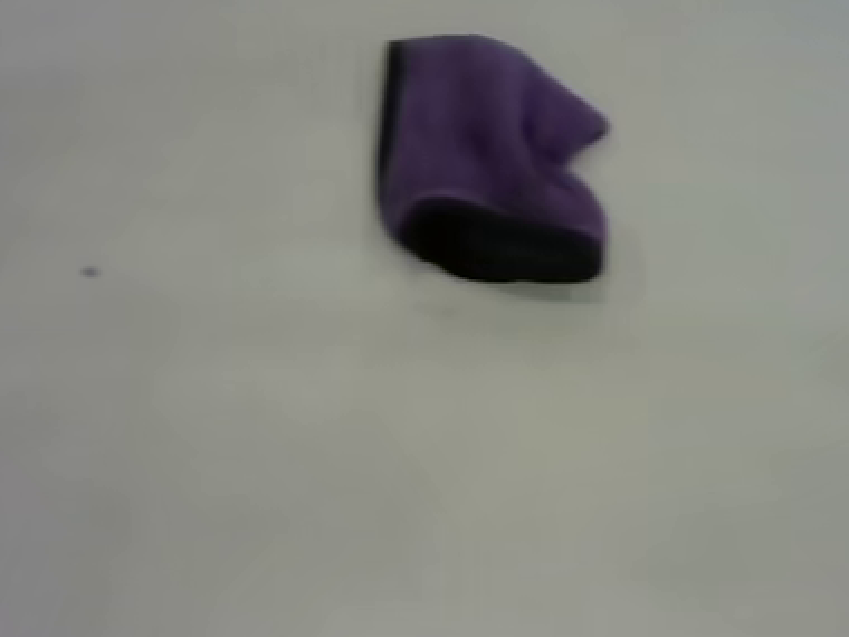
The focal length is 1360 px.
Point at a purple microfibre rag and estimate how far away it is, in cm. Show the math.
Pixel: (477, 193)
Edges: (378, 157), (570, 160)
Span in pixels = √((570 - 378)² + (160 - 157)²) = 192 px
Actual span ≈ 8.3 cm
Distance = focal length · actual span / span in pixels = 1360 · 8.3 / 192 = 58.8 cm
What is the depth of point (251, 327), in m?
0.552
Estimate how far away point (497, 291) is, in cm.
56.1
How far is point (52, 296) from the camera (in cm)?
56.0
